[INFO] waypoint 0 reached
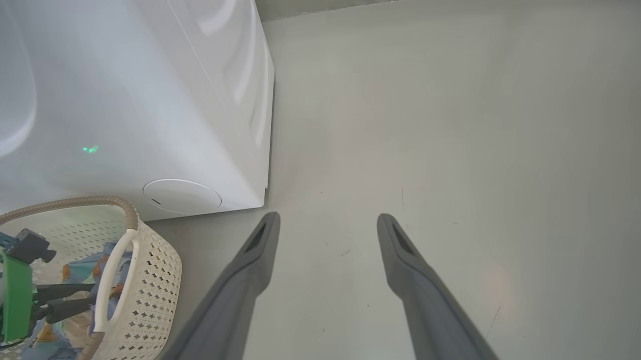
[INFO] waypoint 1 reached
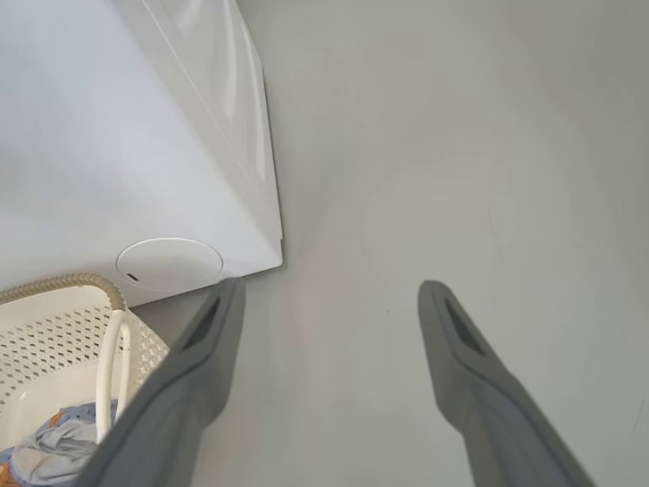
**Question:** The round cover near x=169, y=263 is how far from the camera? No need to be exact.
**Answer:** 18 inches.

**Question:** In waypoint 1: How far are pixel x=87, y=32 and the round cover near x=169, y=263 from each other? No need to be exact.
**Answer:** 10 inches or so.

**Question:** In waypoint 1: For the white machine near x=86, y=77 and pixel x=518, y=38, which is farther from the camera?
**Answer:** Pixel x=518, y=38 lies farther out.

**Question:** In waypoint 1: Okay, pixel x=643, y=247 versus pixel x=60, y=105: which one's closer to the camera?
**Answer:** Pixel x=60, y=105 is closer.

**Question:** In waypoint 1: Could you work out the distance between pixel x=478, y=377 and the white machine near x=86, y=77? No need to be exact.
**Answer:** Approximately 11 inches.

